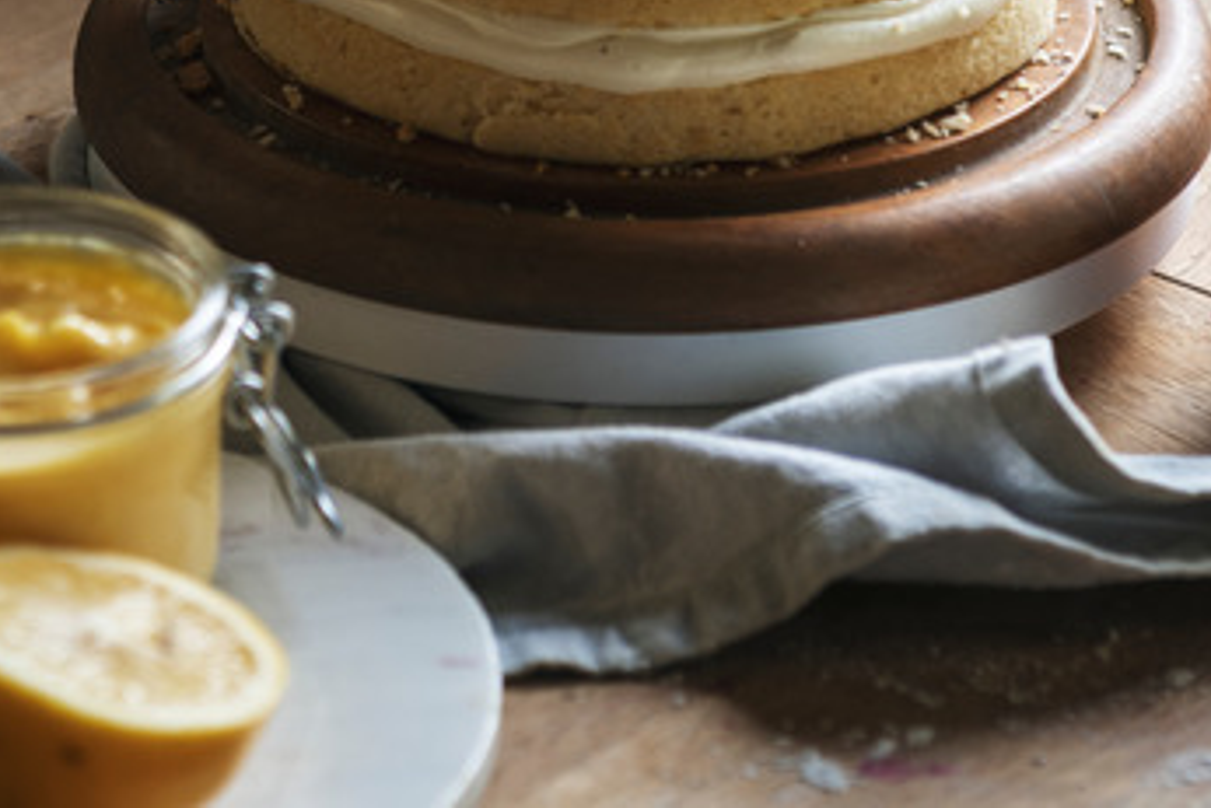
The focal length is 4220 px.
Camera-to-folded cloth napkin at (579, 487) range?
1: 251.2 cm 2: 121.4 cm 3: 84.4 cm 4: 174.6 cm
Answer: 3
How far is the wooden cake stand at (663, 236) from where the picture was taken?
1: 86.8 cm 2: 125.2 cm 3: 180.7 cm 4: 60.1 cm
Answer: 1
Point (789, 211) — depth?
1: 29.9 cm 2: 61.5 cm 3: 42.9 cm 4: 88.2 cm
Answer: 4
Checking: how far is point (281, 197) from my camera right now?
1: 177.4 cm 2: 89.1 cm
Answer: 2
